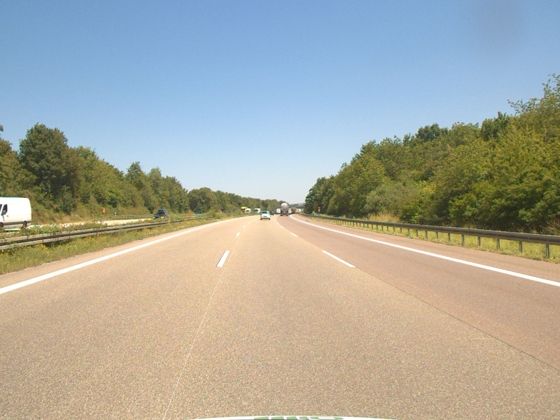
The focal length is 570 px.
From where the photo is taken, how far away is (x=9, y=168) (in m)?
67.5

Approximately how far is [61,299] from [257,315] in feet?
12.5

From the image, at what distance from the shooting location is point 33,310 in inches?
346

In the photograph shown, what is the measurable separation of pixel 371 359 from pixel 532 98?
4161cm

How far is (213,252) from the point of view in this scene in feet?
69.6

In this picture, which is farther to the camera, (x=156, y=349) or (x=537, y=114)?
(x=537, y=114)

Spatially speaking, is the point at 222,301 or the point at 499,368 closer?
the point at 499,368

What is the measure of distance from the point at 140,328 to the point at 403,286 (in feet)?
20.3

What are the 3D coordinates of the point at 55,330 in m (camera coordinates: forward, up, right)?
(7.30, -1.49, -2.92)

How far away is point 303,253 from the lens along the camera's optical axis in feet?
68.8

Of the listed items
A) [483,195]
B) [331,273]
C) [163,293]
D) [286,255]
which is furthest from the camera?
[483,195]

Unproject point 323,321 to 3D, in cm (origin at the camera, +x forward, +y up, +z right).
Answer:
(785, -148, 60)

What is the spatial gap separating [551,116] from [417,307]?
36.0 metres

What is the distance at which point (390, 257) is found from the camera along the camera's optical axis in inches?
769

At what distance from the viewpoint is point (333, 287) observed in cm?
1156

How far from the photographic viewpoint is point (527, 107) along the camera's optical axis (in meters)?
42.5

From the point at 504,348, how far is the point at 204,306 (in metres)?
4.73

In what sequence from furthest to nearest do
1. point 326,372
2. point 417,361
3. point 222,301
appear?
1. point 222,301
2. point 417,361
3. point 326,372

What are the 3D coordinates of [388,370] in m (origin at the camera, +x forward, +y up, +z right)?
(5.49, -1.48, 1.05)

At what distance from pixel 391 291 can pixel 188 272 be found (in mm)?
5505

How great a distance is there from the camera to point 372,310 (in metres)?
8.87

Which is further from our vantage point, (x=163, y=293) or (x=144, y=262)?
(x=144, y=262)

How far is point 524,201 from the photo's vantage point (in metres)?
30.9
